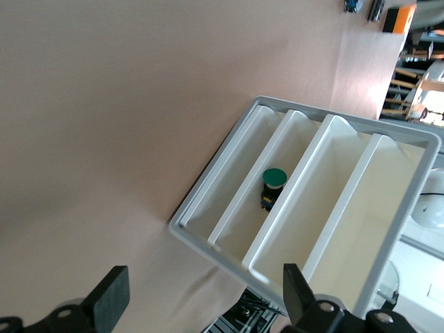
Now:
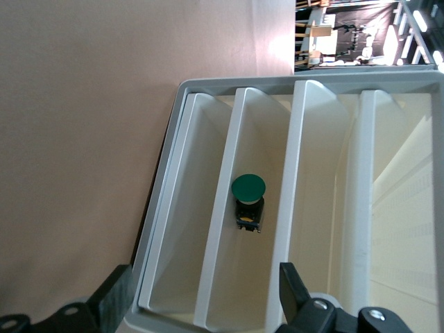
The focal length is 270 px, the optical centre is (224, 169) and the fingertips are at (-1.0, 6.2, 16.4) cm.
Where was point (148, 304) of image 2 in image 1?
[185, 224]
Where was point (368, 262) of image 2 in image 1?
[328, 241]
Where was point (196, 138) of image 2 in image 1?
[253, 135]
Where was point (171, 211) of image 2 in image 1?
[219, 175]
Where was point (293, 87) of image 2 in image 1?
[324, 117]
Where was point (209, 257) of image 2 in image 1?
[228, 211]
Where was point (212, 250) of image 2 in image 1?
[231, 207]
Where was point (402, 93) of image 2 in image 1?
[405, 143]
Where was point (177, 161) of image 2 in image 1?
[235, 144]
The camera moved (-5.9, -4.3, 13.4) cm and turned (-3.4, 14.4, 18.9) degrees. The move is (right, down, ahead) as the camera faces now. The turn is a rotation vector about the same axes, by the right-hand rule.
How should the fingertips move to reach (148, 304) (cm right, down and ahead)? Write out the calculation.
Match in image 1: (185, 224)
Lens distortion: small
Corrected for the turn = (185, 224) rotated by (3.4, -14.4, -18.9) degrees = (133, 232)
Disparity in y = 232 - 304 = -72 px
Pixels from centre = 232 - 169 = 63 px
Depth = (focal length × move down - pixels from centre × move ahead) / disparity = (270 × (-4.3) - 63 × 13.4) / (-72) = (-1161 - 844.2) / (-72) = -2005.2 / (-72) = 27.9 cm
Right of the camera = (x - centre x) × depth / focal length = (148 - 224) × 27.9 / 270 = -7.9 cm
Down from the camera = (y - centre y) × depth / focal length = (304 - 169) × 27.9 / 270 = 13.9 cm
From the fingertips = (right, down, depth) - fingertips = (-7.9, 13.9, 27.9) - (-1.0, 6.2, 16.4) = (-6.9, 7.7, 11.5) cm
Is that point where the fingertips would close? no
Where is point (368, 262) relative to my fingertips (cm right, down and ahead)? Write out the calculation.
Match in image 1: (328, 241)
Lens distortion: small
Corrected for the turn = (328, 241) rotated by (3.4, -14.4, -18.9) degrees = (269, 196)
Disparity in x = 269 - 368 = -99 px
Pixels from centre = 269 - 224 = 45 px
Depth = (focal length × move right - pixels from centre × move ahead) / disparity = (270 × (-5.9) - 45 × 13.4) / (-99) = (-1593 - 603) / (-99) = -2196 / (-99) = 22.2 cm
Right of the camera ≈ 12.1 cm
Down from the camera ≈ 7.7 cm
From the fingertips = (right, down, depth) - fingertips = (12.1, 7.7, 22.2) - (-1.0, 6.2, 16.4) = (13.1, 1.5, 5.8) cm
Is that point where the fingertips would close? no
